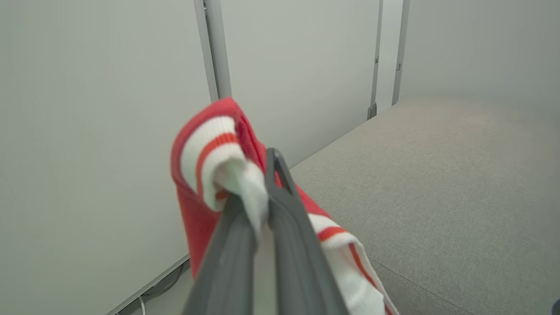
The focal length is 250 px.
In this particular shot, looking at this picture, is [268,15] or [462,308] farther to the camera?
[268,15]

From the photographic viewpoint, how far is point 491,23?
94.0 cm

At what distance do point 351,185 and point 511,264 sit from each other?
0.899ft

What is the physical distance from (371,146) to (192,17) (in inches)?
22.51

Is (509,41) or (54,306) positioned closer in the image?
(54,306)

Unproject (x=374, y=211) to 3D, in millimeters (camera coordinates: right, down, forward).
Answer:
(177, 100, 484)

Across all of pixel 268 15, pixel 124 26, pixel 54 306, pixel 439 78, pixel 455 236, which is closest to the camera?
pixel 455 236

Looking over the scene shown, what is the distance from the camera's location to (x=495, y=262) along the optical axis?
0.38 m

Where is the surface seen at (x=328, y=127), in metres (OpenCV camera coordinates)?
(0.233, -0.145, 1.204)

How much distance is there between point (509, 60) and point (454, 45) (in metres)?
0.21

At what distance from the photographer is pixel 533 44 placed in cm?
87.7

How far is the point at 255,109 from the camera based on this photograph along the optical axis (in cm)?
82.1

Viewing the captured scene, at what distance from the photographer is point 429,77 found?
3.938 ft

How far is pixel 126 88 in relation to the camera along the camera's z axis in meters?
0.52

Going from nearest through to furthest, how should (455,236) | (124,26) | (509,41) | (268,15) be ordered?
(455,236), (124,26), (268,15), (509,41)

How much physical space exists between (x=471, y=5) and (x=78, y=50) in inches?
52.32

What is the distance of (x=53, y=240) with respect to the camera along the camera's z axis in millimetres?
499

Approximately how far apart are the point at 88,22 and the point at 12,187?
336 millimetres

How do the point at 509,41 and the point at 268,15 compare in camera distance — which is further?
the point at 509,41

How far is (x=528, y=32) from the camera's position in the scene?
87.1 cm

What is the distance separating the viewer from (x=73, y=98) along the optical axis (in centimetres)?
45.2

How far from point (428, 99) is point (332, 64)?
41.7 centimetres

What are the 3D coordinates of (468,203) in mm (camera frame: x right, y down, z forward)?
(349, 85, 476)
